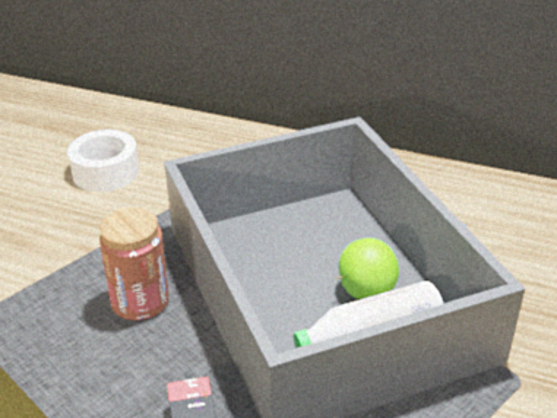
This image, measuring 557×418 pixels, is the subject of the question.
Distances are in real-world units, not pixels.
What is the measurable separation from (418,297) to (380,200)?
8.90 inches

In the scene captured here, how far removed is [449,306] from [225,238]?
1.263 feet

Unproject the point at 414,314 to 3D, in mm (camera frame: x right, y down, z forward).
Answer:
(144, 112, 838)

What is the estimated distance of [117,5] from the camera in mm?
1454

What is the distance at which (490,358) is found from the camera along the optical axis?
3.026ft

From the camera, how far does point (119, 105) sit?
4.745 feet

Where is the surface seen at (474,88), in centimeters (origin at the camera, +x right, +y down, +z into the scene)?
(31.8, -19.6, 128.9)

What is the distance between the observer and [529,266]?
1079 mm

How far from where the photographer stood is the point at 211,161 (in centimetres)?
109.3

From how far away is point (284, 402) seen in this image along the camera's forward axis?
2.700 ft

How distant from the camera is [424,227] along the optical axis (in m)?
1.029

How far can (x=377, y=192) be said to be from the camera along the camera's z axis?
1.139 meters

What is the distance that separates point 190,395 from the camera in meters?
0.857

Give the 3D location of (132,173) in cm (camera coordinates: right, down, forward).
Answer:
(-23.3, -5.7, 124.4)
